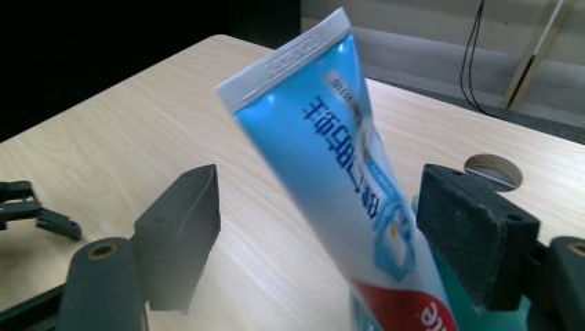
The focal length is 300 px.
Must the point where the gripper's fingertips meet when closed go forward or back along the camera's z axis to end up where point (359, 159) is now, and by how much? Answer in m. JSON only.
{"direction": "back", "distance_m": 0.018}

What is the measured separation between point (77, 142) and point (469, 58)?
56.48 inches

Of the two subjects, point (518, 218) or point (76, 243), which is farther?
point (76, 243)

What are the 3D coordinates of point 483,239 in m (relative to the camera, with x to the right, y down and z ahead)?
(0.045, 0.017, 0.070)

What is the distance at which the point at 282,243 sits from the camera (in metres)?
0.267

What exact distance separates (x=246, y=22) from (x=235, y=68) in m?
1.042

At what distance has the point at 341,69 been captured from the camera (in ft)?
0.303

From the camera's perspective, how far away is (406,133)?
34.5 centimetres

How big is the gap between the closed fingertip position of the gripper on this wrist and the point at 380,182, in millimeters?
24

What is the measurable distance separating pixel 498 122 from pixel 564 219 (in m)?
0.131

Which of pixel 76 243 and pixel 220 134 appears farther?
pixel 220 134

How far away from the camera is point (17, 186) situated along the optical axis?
276mm

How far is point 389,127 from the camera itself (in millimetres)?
355

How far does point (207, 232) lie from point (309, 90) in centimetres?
4.9

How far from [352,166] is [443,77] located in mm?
1579

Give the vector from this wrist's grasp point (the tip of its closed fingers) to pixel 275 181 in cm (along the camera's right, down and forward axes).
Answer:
(-2.6, 1.1, 20.7)

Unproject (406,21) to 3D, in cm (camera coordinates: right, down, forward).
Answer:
(51.0, -64.1, 132.8)

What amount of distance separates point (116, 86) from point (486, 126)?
563 mm

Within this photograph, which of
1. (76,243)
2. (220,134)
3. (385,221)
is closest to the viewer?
(385,221)

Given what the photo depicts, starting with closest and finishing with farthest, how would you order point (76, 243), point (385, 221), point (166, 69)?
1. point (385, 221)
2. point (76, 243)
3. point (166, 69)

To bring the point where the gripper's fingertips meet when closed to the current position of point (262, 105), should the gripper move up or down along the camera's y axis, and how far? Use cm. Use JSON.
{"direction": "up", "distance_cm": 2.2}

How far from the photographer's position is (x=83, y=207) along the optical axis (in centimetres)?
33.0

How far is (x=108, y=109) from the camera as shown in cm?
46.9

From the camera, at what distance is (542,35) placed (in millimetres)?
1065

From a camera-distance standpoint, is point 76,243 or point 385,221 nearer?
point 385,221

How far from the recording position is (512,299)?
0.069 metres

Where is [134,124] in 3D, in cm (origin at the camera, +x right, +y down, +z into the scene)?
(-22.6, -5.8, 42.9)
